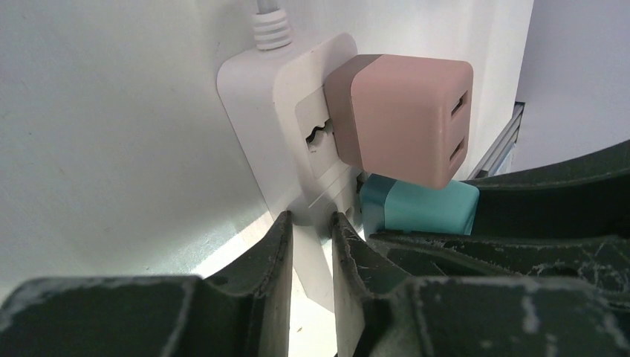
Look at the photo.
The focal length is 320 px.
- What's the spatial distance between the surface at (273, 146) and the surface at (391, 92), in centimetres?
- They're about 4.6 centimetres apart.
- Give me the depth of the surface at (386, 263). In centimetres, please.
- Roughly 8.6 centimetres.
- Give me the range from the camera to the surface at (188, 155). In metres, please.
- About 0.118 metres.
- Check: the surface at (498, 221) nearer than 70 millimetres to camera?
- No.
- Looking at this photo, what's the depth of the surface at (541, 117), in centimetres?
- Approximately 57.0 centimetres.
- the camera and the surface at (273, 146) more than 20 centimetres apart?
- No.
